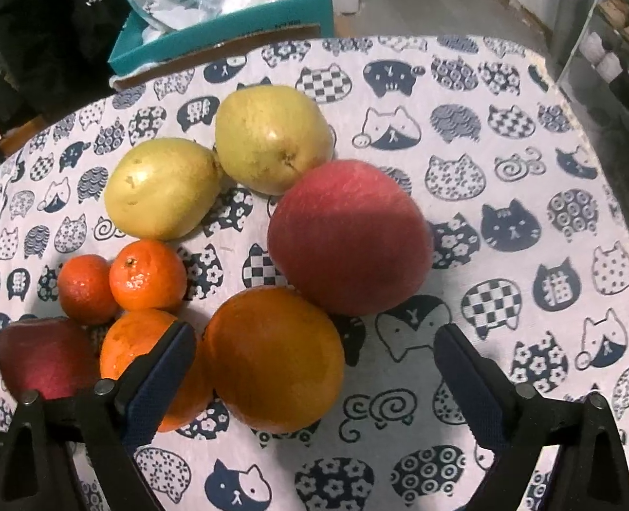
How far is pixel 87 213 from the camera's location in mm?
202

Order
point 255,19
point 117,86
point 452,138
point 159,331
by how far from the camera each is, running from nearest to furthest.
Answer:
1. point 159,331
2. point 452,138
3. point 255,19
4. point 117,86

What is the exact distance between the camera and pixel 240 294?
0.406 feet

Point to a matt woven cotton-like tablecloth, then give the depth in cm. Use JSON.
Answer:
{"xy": [495, 89], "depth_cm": 18.4}

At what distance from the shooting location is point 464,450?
124 millimetres

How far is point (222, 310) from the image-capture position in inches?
4.71

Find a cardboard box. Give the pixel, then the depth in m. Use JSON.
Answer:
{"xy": [228, 38], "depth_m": 0.331}

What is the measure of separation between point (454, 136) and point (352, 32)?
88.2cm

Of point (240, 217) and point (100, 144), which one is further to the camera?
point (100, 144)

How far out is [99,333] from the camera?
0.171 meters

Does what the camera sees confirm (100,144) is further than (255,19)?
No

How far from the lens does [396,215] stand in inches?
4.27

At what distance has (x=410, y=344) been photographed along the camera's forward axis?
152 mm

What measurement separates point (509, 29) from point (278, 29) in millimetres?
1155

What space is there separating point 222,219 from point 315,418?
13.6cm

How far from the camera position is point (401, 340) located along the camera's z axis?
154mm

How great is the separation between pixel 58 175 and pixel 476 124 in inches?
14.92

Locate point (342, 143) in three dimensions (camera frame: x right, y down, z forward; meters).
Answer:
(0.019, -0.077, 0.197)

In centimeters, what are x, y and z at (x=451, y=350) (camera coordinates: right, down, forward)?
(4.8, 3.4, 9.5)
